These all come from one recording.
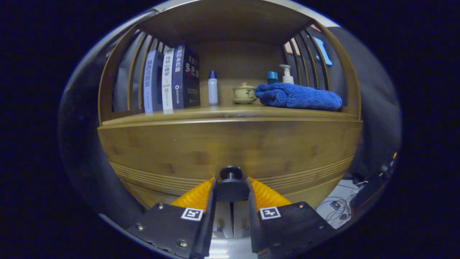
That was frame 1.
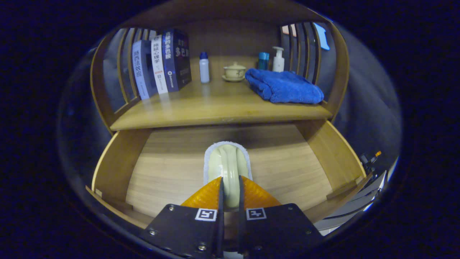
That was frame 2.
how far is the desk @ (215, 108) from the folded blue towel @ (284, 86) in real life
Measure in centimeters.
14.7 cm
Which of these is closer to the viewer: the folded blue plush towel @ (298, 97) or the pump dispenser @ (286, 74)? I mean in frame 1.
The folded blue plush towel
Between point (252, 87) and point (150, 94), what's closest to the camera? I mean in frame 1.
Point (150, 94)
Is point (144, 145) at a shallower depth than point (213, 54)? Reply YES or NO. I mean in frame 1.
YES
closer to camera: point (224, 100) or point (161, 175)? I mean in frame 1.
Point (161, 175)
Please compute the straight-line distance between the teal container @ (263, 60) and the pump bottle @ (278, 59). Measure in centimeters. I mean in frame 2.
6.1 cm
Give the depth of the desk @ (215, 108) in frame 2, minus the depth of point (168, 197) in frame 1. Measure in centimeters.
6.1 cm
